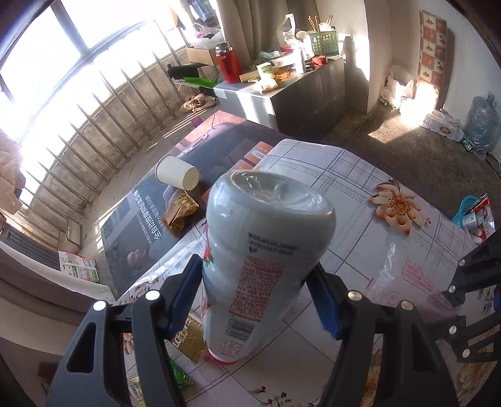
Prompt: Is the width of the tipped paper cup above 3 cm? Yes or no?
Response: Yes

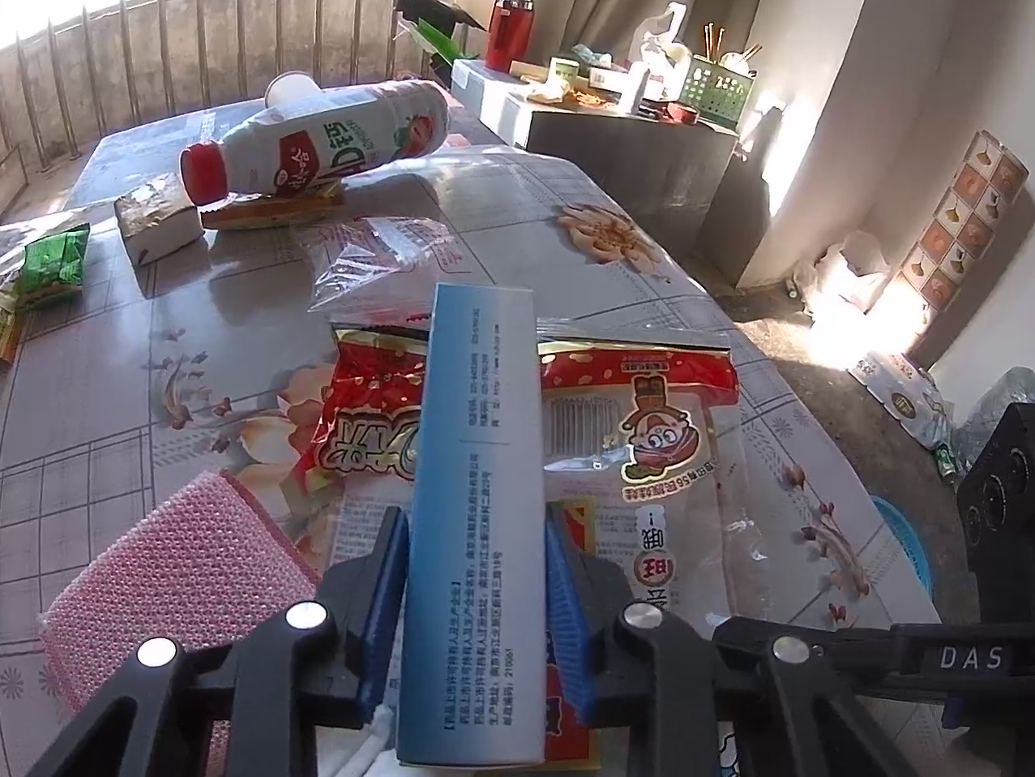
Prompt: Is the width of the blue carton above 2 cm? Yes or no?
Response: Yes

